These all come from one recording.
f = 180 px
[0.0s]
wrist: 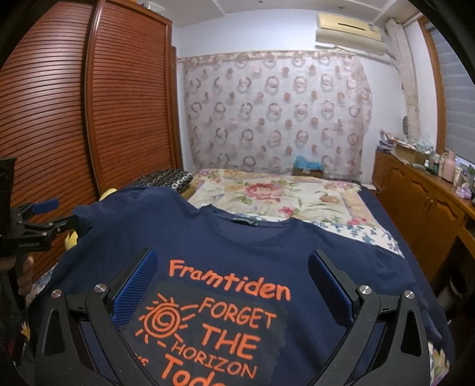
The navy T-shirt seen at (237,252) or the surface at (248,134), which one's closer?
the navy T-shirt seen at (237,252)
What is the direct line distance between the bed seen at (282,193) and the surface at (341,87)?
about 59.6 inches
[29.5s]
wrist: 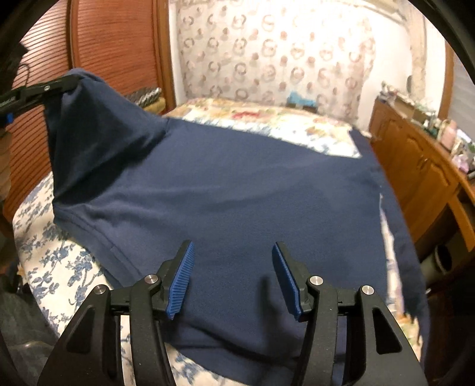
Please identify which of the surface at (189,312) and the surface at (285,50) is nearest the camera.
the surface at (189,312)
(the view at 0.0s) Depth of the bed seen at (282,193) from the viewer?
about 47.3 inches
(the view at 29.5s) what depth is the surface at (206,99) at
about 56.2 inches
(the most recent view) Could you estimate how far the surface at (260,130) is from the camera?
about 14.4 inches
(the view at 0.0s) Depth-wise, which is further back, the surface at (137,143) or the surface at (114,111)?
the surface at (137,143)
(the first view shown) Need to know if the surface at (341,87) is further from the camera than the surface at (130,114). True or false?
true
